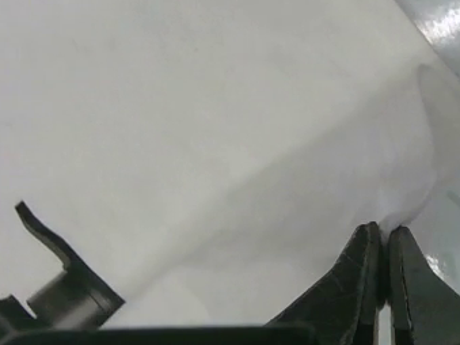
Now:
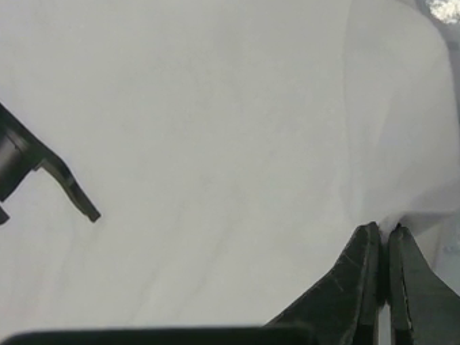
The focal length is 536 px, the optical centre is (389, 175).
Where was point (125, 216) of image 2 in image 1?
out of view
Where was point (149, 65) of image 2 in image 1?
[250, 242]
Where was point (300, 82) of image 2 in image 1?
hidden
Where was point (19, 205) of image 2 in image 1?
out of view
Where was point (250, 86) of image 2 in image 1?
hidden
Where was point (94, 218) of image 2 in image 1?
out of view
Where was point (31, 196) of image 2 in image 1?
out of view
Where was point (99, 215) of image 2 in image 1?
out of view
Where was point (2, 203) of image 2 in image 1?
out of view
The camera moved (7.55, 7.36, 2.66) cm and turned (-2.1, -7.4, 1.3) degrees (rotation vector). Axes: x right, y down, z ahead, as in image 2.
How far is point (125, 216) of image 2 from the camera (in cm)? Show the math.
Same point in image 1: out of view, so can't triangulate
Estimated depth ≈ 26.2 cm
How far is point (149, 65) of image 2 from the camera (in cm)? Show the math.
Same point in image 1: (250, 242)
Lens distortion: small
Corrected for the turn = (250, 242) rotated by (2.1, 7.4, -1.3) degrees = (324, 223)
Disparity in x = 324 - 149 = 175 px
Pixels from centre = 324 - 389 = -65 px
Depth = (focal length · move right - pixels from centre · move ahead) / disparity = (536 · 7.55 - (-65) · 2.66) / 175 = (4046.8 - (-172.9)) / 175 = 4219.7 / 175 = 24.1 cm
